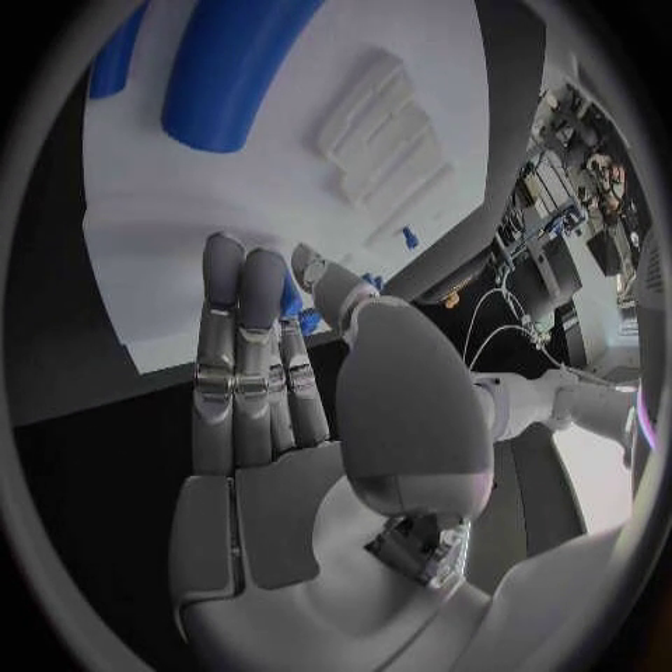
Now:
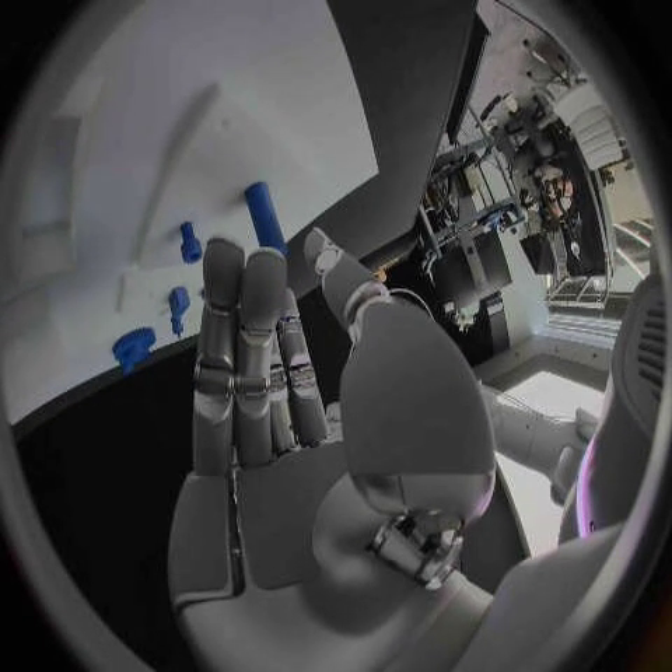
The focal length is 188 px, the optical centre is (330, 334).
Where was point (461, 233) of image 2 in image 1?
[529, 243]
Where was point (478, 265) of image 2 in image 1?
[549, 274]
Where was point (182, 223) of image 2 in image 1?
[403, 224]
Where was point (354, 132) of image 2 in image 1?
[480, 184]
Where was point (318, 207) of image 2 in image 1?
[449, 227]
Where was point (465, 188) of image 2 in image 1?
[527, 198]
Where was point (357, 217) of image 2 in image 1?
[462, 235]
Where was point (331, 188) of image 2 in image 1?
[460, 215]
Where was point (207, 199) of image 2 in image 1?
[419, 214]
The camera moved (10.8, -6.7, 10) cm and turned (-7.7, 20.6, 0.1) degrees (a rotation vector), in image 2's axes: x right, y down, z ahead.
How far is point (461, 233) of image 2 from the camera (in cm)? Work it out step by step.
Match in image 1: (529, 243)
Lens distortion: too large to triangulate
Depth by eye ≈ 89.3 cm
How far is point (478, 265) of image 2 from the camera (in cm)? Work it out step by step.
Match in image 1: (549, 274)
Lens distortion: too large to triangulate
Depth by eye ≈ 86.4 cm
